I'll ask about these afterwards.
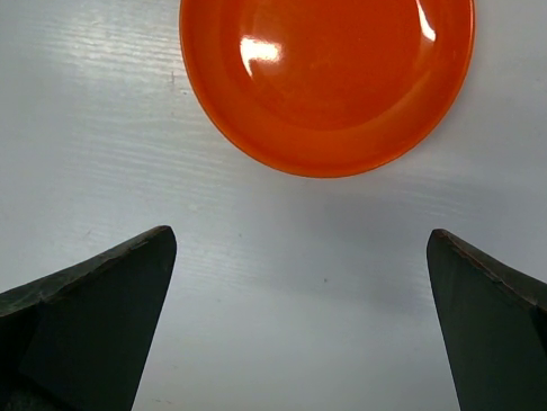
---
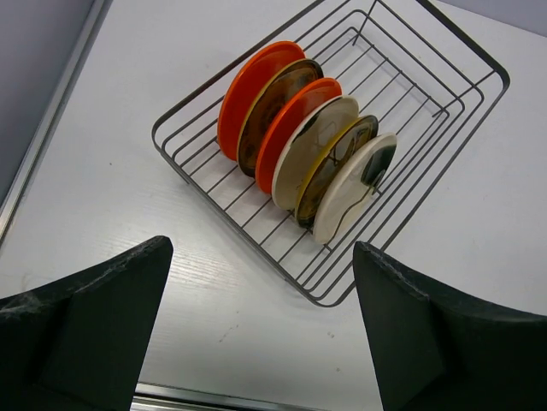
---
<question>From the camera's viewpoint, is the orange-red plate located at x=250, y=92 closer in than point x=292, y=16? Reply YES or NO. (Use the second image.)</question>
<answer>YES.</answer>
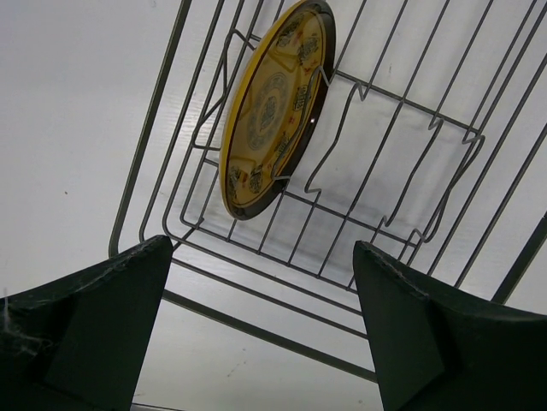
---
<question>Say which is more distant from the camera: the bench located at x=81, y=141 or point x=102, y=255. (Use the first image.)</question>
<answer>bench located at x=81, y=141</answer>
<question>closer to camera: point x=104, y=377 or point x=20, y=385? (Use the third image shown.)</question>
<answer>point x=20, y=385</answer>
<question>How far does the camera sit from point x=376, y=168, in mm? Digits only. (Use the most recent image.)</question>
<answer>313</answer>
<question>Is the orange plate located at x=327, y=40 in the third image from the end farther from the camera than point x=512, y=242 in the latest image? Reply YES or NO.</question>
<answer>NO.</answer>
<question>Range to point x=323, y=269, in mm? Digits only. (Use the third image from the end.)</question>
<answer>273</answer>
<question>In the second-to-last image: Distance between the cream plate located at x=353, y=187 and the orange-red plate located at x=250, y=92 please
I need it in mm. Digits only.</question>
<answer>144</answer>
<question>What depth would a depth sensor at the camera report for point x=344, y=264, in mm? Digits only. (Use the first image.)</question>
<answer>271</answer>
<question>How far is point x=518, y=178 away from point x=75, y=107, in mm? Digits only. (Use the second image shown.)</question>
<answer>651</answer>
